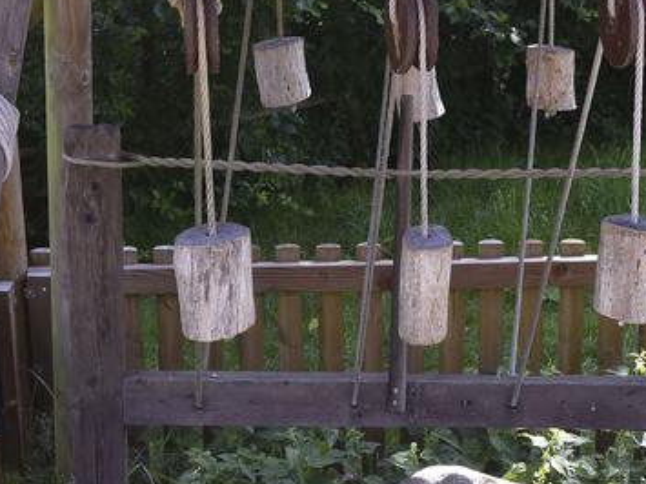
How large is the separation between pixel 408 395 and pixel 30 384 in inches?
66.6

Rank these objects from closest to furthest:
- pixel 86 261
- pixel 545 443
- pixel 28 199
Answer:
pixel 86 261 → pixel 545 443 → pixel 28 199

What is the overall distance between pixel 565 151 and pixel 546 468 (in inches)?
180

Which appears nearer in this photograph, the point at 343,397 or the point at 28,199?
the point at 343,397

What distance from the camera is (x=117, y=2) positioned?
6947 millimetres

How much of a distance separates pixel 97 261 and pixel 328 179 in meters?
4.38

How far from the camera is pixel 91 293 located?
3.85 m

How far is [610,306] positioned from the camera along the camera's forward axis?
2.97 meters

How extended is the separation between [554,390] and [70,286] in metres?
1.29

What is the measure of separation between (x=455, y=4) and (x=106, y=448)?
4.38m

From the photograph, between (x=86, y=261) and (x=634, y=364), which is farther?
(x=634, y=364)

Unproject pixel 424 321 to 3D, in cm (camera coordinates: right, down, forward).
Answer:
(21, 17, 308)

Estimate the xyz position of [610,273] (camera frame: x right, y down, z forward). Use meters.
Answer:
(0.58, 0.06, 2.94)

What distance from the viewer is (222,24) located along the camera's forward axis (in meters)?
7.56

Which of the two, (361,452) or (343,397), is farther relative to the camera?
(361,452)

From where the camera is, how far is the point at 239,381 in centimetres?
390

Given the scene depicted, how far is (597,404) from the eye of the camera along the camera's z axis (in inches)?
151

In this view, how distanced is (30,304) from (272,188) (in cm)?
287

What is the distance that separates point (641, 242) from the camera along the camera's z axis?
9.48 ft

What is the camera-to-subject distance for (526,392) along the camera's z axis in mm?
3839

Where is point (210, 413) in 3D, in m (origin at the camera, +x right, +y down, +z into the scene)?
(-0.30, 0.45, 3.90)

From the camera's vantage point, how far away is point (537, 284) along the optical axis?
5.23 m

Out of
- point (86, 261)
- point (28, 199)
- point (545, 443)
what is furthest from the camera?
point (28, 199)
